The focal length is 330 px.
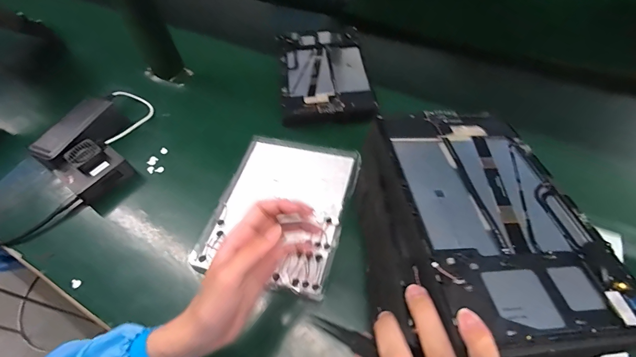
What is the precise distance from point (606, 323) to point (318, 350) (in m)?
0.24

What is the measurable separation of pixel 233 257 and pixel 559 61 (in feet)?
2.27

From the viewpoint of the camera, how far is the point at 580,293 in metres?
0.23

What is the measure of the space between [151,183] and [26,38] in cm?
51.5

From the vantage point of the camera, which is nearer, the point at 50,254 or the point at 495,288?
the point at 495,288

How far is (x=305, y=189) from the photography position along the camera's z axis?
0.45 m

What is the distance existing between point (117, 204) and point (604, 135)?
2.576ft

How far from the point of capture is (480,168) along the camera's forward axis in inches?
12.28

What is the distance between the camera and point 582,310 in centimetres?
21.9

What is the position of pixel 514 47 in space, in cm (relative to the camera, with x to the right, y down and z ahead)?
(39.4, -26.3, 66.2)

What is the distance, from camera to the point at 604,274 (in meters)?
0.24

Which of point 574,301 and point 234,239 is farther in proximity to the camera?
point 234,239

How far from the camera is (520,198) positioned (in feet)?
0.95

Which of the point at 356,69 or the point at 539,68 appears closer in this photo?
the point at 356,69

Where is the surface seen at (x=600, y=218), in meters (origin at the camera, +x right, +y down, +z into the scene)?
(0.386, 0.055, 0.452)

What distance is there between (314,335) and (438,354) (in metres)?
0.17

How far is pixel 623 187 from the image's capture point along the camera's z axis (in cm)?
48.0

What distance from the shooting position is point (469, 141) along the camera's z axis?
0.34 meters

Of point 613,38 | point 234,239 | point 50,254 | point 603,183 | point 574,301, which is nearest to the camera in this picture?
point 574,301

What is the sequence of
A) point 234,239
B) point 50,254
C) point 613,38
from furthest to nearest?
point 613,38
point 50,254
point 234,239

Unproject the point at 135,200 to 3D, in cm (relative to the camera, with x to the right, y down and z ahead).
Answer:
(-28.0, 3.4, 50.8)

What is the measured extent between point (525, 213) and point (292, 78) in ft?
1.36

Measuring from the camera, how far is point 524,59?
656 millimetres
